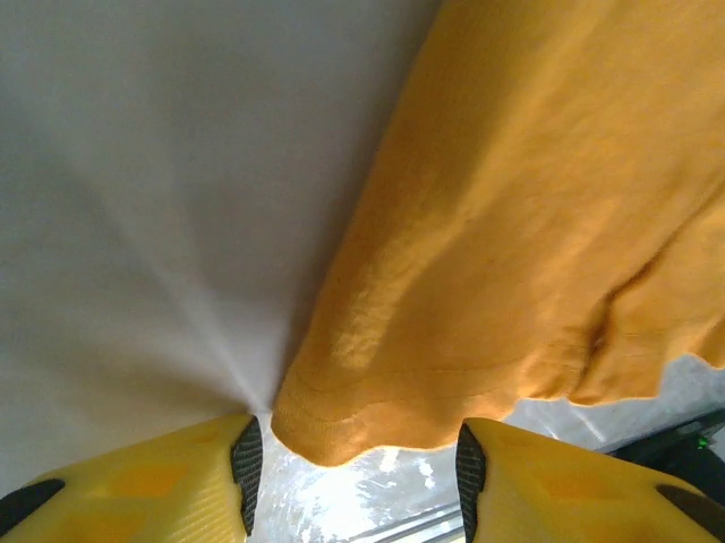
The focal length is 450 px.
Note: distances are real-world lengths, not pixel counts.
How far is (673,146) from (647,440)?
0.321 metres

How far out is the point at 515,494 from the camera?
2.46 inches

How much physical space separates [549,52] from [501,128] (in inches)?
0.45

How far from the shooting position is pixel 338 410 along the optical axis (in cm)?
9.5

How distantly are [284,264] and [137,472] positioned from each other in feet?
0.136

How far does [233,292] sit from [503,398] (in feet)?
0.282

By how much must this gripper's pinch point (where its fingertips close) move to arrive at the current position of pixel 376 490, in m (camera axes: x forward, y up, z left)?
(0.060, -0.040, -0.007)

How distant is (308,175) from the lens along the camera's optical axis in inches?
2.43

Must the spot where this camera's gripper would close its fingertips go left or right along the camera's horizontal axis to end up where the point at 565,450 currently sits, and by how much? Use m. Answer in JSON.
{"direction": "right", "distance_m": 0.035}

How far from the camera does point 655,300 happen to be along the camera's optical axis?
130mm

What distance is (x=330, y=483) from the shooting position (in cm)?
13.3

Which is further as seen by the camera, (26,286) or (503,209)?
(503,209)

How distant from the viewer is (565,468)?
0.235 ft

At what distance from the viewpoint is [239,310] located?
2.83 inches

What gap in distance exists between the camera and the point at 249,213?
0.061 metres

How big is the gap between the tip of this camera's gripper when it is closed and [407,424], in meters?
0.021

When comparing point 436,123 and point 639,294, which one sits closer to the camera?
point 436,123

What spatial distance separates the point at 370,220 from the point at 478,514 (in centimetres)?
5.6

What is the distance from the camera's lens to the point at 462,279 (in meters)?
0.090

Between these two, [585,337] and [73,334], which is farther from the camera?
[585,337]

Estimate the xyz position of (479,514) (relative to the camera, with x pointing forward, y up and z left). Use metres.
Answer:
(0.079, -0.043, -0.022)

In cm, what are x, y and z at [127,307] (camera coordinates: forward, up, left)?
(6.2, -0.4, 3.2)

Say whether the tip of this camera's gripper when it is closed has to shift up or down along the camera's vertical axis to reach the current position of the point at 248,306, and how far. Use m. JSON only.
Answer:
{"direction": "up", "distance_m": 0.029}

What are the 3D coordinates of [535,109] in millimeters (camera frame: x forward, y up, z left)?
(68, 26, -28)

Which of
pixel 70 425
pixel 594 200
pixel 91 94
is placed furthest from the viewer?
pixel 594 200

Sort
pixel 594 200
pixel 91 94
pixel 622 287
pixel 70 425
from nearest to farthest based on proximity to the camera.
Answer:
pixel 91 94
pixel 70 425
pixel 594 200
pixel 622 287

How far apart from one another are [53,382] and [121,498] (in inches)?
0.78
